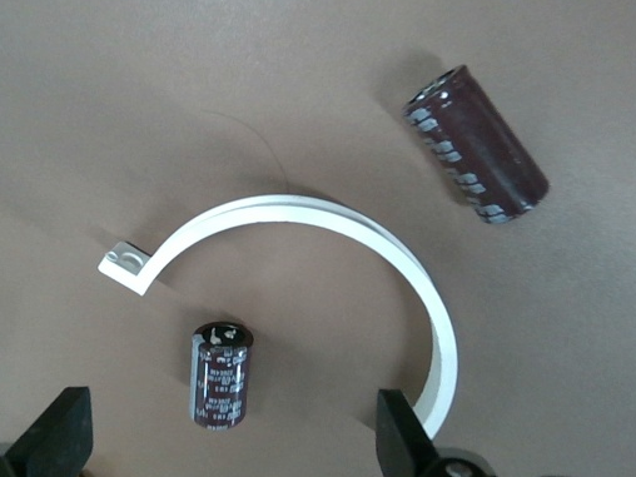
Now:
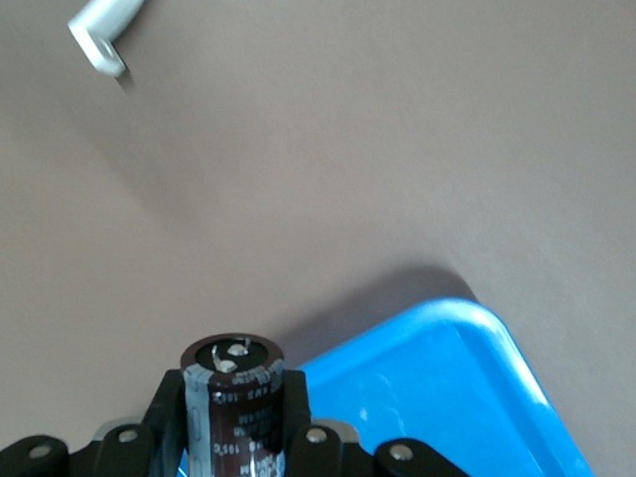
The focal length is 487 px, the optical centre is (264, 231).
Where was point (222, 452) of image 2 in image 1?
moved
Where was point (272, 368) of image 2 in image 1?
moved
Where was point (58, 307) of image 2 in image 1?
out of view
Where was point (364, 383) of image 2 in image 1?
out of view
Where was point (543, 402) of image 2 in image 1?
out of view
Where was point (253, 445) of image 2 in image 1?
moved
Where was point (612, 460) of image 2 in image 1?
out of view
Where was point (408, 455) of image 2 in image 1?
on the gripper
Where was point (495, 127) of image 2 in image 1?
out of view
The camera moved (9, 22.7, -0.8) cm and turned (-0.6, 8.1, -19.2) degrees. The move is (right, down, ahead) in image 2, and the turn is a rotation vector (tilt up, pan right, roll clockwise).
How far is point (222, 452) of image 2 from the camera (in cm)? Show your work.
Same point in image 1: it moved, so can't triangulate
Estimated depth ≈ 13.0 cm
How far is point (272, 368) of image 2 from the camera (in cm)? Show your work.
Same point in image 1: it moved, so can't triangulate
Estimated depth ≈ 13.3 cm
